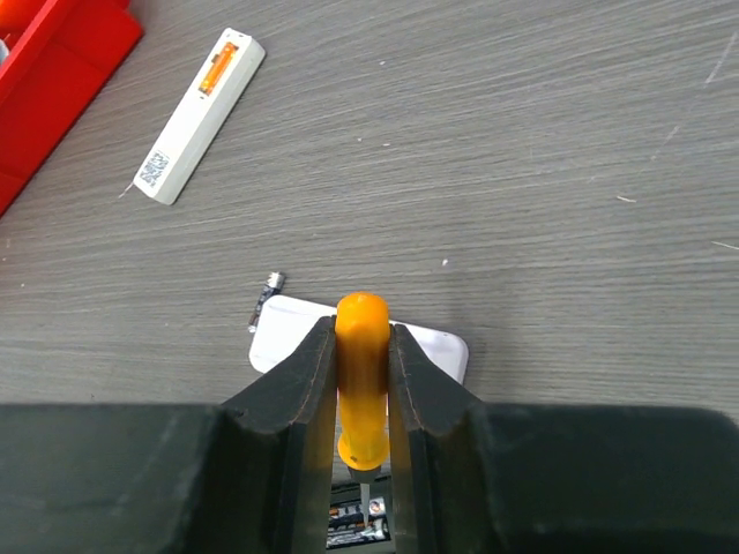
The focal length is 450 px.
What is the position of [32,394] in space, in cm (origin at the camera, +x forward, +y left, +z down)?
(39.5, 29.8, 10.4)

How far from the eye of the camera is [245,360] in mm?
301

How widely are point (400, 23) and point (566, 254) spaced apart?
0.199 m

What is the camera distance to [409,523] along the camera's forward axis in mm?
68

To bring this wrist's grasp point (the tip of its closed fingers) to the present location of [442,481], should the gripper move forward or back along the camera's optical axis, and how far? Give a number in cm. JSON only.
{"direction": "back", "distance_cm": 10.0}

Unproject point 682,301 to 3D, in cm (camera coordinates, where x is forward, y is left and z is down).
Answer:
(20.1, -14.0, 1.1)

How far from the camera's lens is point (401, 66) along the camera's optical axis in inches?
11.86

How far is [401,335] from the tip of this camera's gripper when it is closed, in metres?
0.023

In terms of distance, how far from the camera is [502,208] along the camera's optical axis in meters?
0.248

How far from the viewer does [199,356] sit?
320 millimetres

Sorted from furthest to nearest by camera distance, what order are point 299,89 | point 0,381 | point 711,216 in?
point 0,381
point 299,89
point 711,216

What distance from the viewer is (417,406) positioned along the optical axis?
79 millimetres

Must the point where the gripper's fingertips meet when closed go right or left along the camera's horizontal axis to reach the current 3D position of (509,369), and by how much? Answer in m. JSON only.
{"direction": "right", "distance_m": 0.073}

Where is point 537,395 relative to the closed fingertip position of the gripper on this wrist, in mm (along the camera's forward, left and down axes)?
(70, -84, 40)

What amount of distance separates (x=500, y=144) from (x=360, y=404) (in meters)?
0.183

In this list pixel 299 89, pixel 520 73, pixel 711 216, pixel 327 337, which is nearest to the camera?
pixel 327 337

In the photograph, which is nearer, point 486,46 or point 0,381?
point 486,46

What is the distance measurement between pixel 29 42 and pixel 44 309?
0.235 metres

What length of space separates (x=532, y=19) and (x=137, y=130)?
0.347m

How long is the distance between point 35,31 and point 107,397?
1.036ft

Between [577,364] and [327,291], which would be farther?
[327,291]

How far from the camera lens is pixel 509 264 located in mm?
240

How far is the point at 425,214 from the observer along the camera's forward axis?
26.8cm

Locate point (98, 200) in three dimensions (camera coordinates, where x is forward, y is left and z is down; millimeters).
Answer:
(419, 255, -71)

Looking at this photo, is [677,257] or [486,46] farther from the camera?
[486,46]

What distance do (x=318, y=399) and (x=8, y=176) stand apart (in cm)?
54.1

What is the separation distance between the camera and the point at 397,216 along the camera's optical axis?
27.6cm
